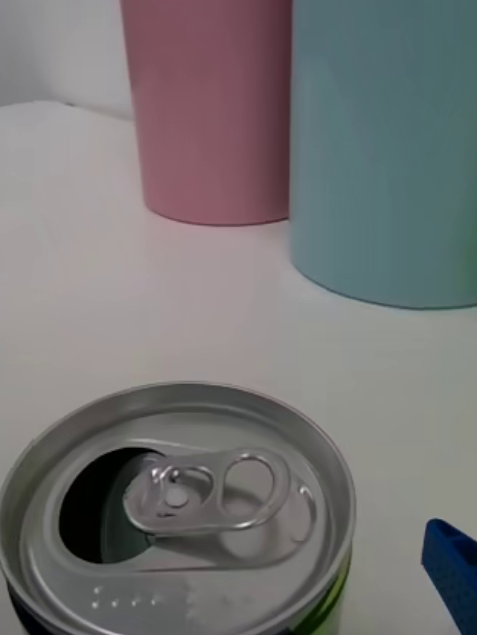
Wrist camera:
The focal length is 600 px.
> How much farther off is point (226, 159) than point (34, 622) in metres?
Roughly 0.354m
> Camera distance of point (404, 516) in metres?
Roughly 0.211m
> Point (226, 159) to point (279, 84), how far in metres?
Roughly 0.058m
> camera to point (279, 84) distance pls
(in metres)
Roughly 0.402m
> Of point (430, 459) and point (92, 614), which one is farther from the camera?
Point (430, 459)
